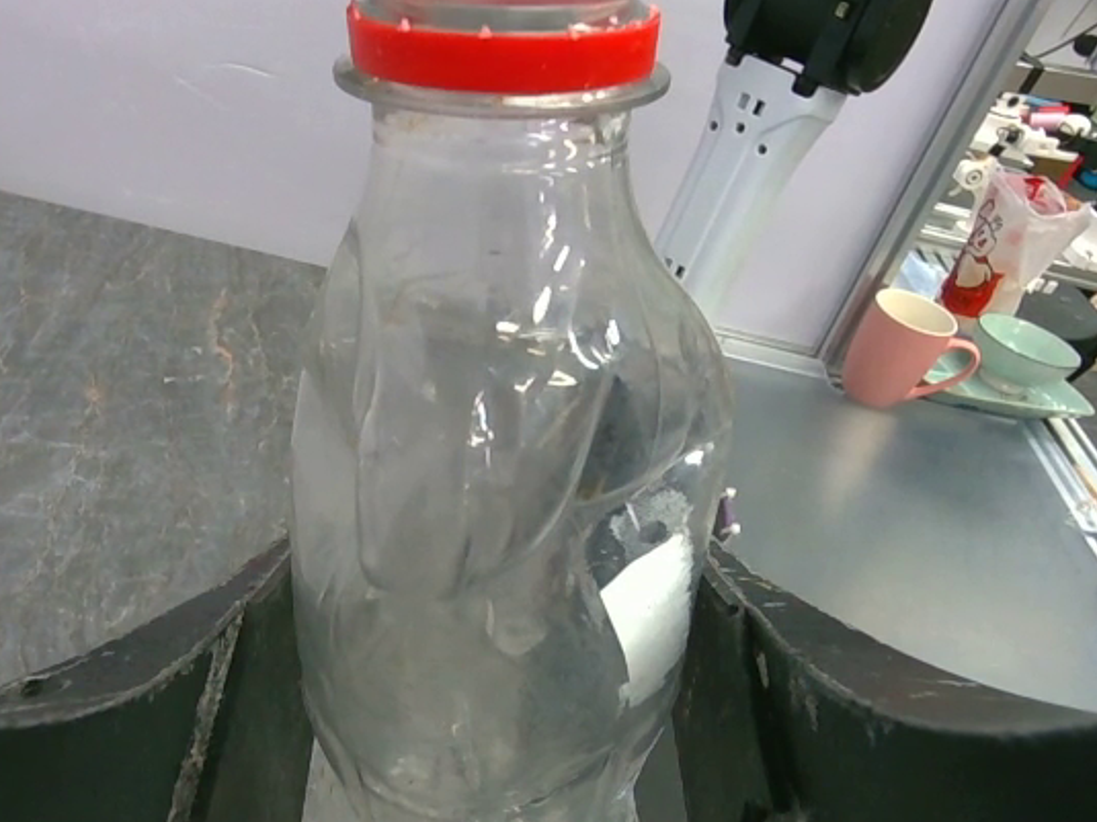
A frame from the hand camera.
> Quick one: the pink mug narrower than 6 cm? (yes/no)
No
> is the red cap at (x=591, y=58) farther from the camera than the pink mug or closer? one word please
Closer
> If the pink mug stays put, which way does the red cap at (x=591, y=58) go to reach it, right or left?
Right
